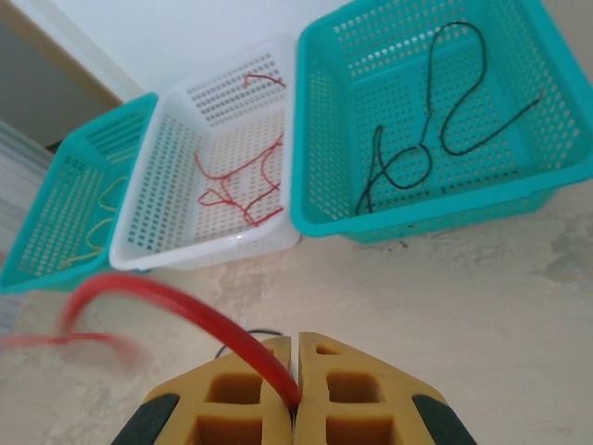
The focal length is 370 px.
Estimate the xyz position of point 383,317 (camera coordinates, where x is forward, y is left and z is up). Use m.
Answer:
(0.378, -0.092, -0.101)

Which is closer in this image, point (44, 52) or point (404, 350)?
point (404, 350)

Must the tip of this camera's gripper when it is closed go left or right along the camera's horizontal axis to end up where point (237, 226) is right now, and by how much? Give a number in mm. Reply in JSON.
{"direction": "left", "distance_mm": 83}

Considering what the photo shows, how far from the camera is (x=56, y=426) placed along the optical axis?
51.5 centimetres

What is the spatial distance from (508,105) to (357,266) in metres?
0.26

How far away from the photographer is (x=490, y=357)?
0.32 meters

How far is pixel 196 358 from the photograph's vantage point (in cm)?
46.0

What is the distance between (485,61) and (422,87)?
8.0cm

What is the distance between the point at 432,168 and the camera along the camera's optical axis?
431 mm

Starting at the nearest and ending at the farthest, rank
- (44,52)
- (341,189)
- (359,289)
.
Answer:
(359,289), (341,189), (44,52)

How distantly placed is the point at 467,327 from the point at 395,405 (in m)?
0.32

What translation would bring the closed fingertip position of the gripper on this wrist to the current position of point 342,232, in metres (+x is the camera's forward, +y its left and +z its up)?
(0.234, -0.042, 0.023)

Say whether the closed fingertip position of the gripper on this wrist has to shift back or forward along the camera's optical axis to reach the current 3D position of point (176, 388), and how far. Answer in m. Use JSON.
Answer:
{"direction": "back", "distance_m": 0.028}

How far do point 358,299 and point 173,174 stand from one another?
36.3 centimetres

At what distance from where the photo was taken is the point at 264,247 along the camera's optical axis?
1.445 ft

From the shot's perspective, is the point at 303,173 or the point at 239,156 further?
the point at 239,156

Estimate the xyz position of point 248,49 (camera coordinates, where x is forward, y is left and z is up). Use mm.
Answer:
(568, 71, 267)

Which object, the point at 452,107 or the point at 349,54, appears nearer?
the point at 452,107

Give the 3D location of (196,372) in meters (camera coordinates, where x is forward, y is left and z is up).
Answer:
(0.072, 0.019, -0.030)

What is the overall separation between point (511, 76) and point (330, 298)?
322 mm

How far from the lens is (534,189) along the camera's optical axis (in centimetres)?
26.5

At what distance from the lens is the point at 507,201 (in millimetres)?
275

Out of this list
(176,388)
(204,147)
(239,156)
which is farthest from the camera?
(204,147)

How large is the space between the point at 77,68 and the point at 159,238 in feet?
1.52

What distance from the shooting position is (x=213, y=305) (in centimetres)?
49.0

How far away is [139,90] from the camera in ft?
2.58

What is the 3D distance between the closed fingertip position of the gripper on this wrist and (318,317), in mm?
327
